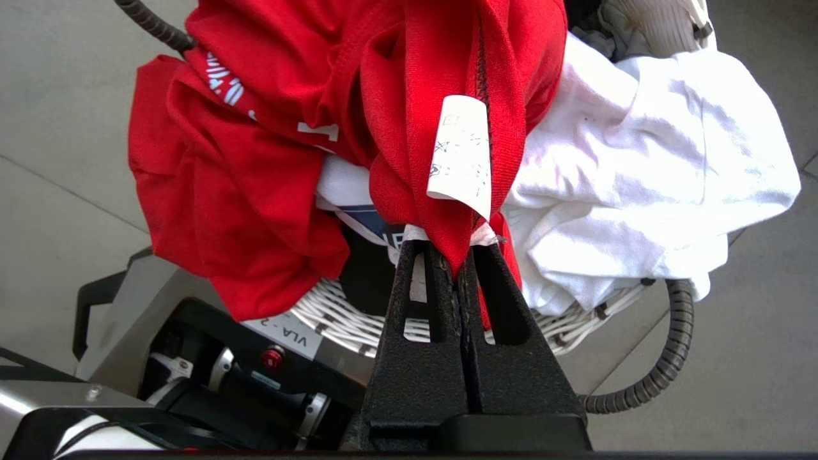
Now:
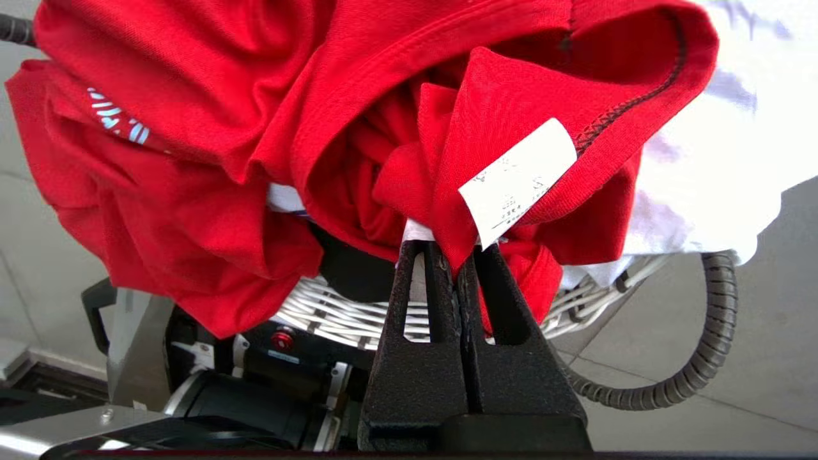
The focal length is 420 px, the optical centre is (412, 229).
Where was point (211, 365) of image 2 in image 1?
[186, 385]
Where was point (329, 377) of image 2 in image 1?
[302, 415]
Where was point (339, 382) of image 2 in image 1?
[311, 421]
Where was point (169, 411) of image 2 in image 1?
[147, 409]
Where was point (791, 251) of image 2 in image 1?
[756, 356]
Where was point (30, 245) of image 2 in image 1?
[31, 245]
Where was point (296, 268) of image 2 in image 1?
[326, 260]
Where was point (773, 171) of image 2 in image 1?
[720, 215]
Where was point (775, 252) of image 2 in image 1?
[741, 354]
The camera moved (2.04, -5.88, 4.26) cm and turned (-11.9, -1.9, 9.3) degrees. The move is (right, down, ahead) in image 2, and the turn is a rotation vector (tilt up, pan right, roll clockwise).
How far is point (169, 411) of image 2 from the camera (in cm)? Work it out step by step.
Match in image 1: (147, 409)
Lens distortion: small
With the camera's turn undone = (147, 409) rotated by (11.9, 1.9, -9.3) degrees = (207, 346)
Shift in y = 346 - 411 = -65 px
Pixels from centre = 346 - 229 = 117 px
Depth = (focal length · move down - pixels from centre · move ahead) / shift = (420 · (-5.88) - 117 · 4.26) / (-65) = (-2469.6 - 498.42) / (-65) = -2968.02 / (-65) = 45.7 cm
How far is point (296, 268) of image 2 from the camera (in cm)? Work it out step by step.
Match in image 1: (326, 260)
Lens distortion: small
With the camera's turn undone = (326, 260) rotated by (11.9, 1.9, -9.3) degrees = (339, 185)
Shift in y = 185 - 268 = -83 px
Pixels from centre = 185 - 229 = -44 px
Depth = (focal length · move down - pixels from centre · move ahead) / shift = (420 · (-5.88) - (-44) · 4.26) / (-83) = (-2469.6 - (-187.44)) / (-83) = -2282.16 / (-83) = 27.5 cm
